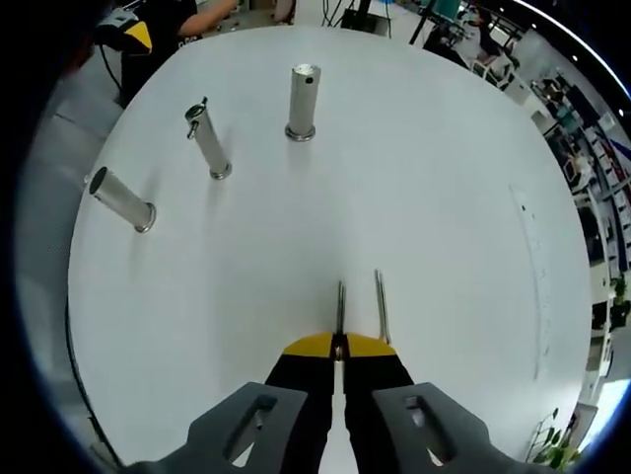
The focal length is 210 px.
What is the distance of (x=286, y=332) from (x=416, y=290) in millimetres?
94

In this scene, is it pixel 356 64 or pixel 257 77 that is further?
pixel 356 64

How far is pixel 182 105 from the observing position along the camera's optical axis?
16.3cm

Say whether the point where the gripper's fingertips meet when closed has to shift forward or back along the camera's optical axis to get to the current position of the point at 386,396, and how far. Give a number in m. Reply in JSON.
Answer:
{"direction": "back", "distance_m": 0.073}

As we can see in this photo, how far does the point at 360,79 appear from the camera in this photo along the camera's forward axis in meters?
0.210

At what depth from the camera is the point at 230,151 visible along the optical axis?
0.150m

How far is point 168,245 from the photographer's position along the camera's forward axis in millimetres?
121

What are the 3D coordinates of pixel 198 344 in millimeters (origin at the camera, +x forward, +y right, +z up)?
(106, -85, -67)

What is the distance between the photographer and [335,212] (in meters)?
0.147

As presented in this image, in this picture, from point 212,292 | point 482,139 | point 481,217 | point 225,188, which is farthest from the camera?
point 482,139

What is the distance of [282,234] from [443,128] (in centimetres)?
23.0

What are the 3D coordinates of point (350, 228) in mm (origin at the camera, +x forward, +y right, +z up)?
(145, 16, 9)

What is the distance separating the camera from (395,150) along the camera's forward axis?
0.175m

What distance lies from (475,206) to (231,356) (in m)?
0.248

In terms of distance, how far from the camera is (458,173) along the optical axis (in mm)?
184

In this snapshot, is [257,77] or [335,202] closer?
[335,202]

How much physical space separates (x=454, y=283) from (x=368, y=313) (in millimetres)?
78

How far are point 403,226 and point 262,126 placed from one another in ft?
0.489

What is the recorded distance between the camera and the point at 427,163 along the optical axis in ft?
0.584

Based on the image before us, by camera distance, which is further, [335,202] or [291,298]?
[335,202]

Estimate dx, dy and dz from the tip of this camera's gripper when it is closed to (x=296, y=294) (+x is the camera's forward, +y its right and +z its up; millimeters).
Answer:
(1, -24, 29)

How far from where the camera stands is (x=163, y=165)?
0.138 meters

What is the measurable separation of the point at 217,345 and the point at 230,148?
0.152 m

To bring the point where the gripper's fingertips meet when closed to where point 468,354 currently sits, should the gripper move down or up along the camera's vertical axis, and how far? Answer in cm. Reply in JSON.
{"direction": "down", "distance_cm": 3.4}

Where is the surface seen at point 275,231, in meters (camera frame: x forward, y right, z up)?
(0.137, -0.035, 0.007)

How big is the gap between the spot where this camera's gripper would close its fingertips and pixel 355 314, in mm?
20

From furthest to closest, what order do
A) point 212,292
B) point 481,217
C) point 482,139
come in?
point 482,139
point 481,217
point 212,292
